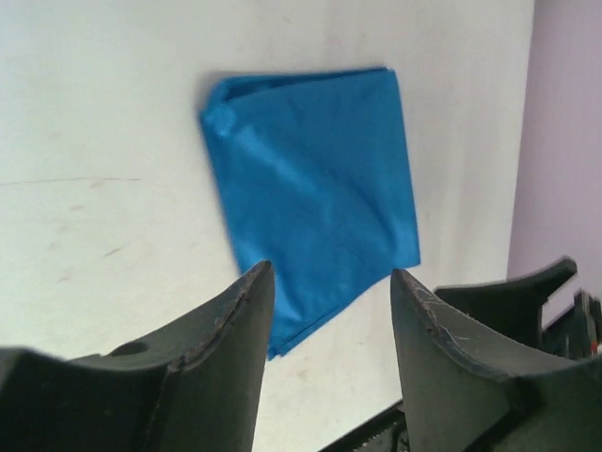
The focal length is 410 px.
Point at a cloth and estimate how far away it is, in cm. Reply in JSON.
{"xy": [305, 137], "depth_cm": 38.5}
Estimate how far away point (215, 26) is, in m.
0.312
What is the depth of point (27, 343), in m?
0.251
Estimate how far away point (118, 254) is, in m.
0.283
